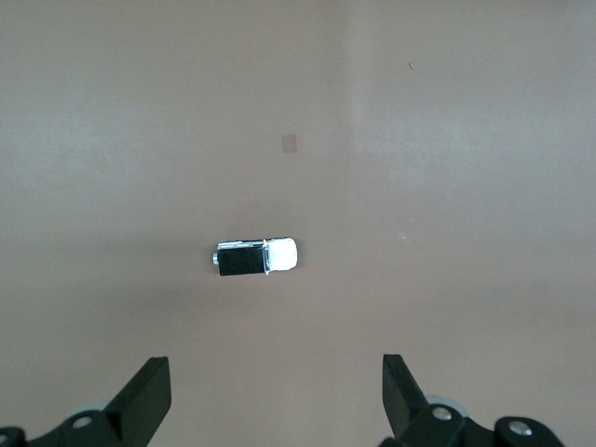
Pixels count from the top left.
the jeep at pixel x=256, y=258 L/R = Left.
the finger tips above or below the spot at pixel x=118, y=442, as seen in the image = Above.
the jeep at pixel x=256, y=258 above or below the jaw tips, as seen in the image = Above.
